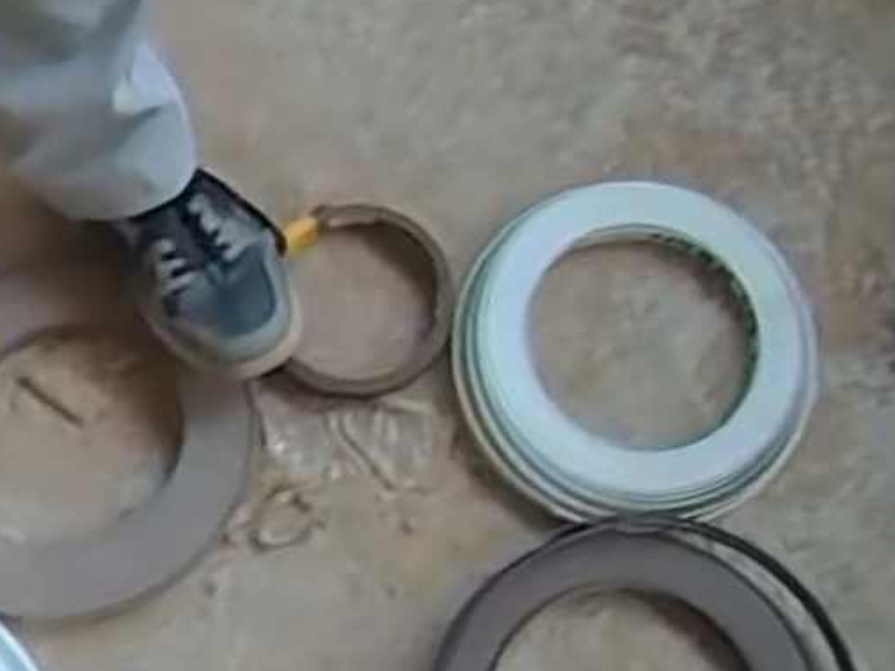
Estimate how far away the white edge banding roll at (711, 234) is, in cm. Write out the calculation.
Edges: (451, 354), (818, 354)
True size ~ 27.0 cm
Size in pixels = 818 - 451 = 367 px
Focal length ~ 1370 px
Depth = focal length * true size / size in pixels = 1370 * 27.0 / 367 = 100.8 cm
